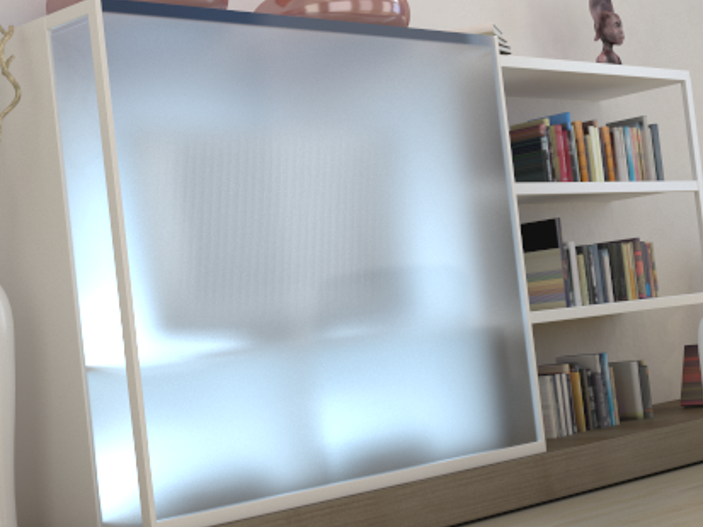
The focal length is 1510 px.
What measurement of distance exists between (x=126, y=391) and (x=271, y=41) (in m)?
1.12

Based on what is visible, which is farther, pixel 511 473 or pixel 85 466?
pixel 511 473

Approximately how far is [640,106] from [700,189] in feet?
2.40

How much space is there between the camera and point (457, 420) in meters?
4.70

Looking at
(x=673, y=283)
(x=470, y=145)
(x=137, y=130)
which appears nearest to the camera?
(x=137, y=130)

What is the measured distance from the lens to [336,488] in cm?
428

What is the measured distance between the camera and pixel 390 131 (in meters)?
4.63

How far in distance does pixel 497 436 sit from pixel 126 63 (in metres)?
1.76

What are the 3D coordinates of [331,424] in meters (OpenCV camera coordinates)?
(-0.06, 0.46, 4.30)

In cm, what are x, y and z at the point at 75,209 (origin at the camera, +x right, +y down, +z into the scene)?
(-73, -14, 397)

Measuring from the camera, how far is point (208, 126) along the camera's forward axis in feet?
13.4

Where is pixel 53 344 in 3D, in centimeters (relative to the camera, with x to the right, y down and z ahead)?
(-81, 22, 405)

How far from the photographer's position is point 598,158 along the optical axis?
19.5ft

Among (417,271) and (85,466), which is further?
(417,271)

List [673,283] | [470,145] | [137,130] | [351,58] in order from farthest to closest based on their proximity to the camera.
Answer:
[673,283]
[470,145]
[351,58]
[137,130]

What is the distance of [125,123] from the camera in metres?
3.88

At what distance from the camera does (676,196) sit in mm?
7050

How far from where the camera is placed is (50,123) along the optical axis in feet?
13.2

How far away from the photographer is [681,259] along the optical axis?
7.02m

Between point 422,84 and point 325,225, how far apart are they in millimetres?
666

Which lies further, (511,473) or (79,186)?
(511,473)

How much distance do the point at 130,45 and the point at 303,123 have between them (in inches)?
25.2

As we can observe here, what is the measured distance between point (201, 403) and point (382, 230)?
90cm
